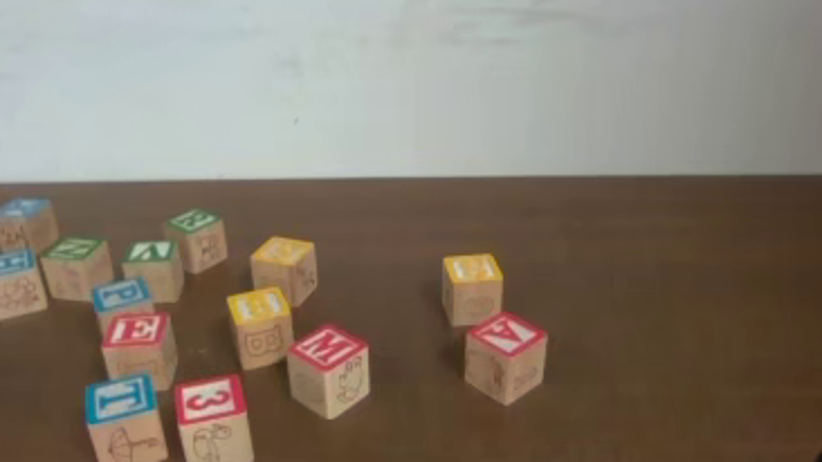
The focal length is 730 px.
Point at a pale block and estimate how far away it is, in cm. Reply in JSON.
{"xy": [124, 420], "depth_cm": 32.4}
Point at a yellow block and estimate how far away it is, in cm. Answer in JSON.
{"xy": [259, 303], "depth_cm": 40.2}
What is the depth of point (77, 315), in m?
0.453
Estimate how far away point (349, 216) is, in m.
0.564
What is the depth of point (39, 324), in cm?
44.6
